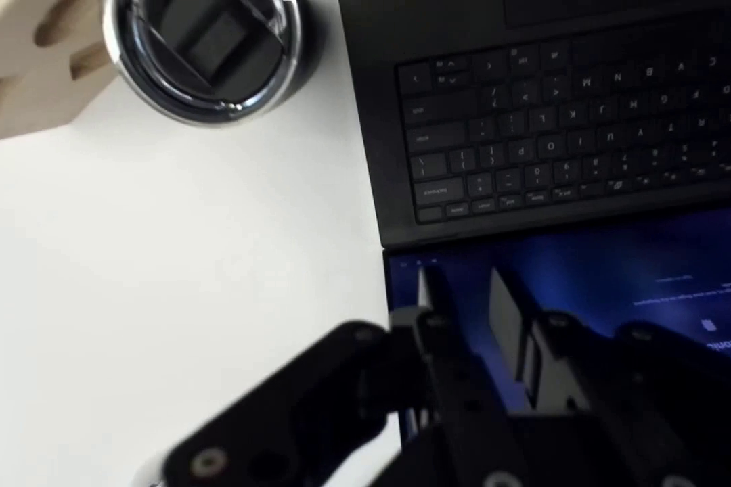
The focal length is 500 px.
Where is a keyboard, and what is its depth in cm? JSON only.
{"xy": [653, 107], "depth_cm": 31.5}
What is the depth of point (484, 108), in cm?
31.6
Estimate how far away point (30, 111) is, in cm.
26.3
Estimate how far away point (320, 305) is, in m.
0.370
